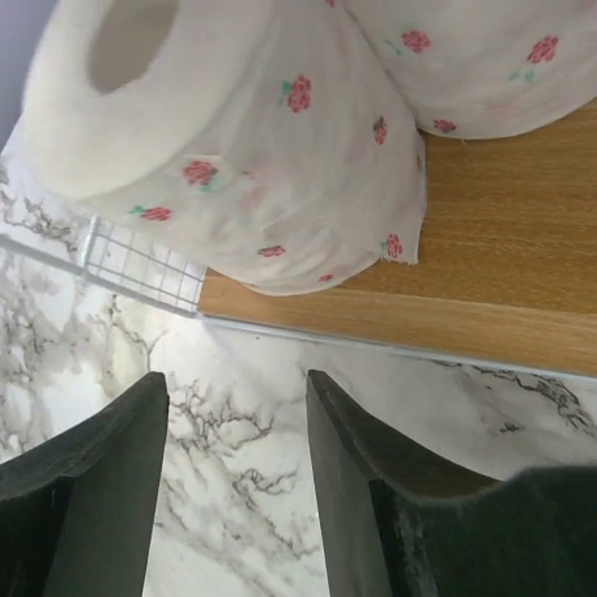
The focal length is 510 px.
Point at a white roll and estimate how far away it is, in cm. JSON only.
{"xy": [242, 131], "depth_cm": 13.4}
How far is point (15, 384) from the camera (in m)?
0.37
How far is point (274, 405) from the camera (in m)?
0.24
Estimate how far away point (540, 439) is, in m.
0.18
